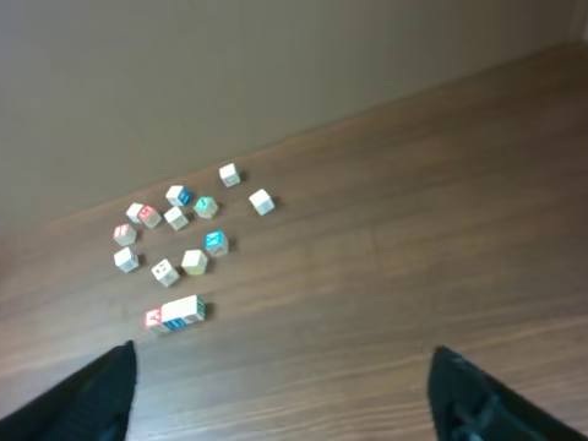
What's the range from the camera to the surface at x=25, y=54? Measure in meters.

0.64 m

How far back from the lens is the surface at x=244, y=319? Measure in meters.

0.60 m

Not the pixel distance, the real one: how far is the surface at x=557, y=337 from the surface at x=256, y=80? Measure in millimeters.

607 mm

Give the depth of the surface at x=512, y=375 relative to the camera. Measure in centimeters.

45 cm

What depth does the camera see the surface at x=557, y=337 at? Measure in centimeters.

46 cm

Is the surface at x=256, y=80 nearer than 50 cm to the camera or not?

no

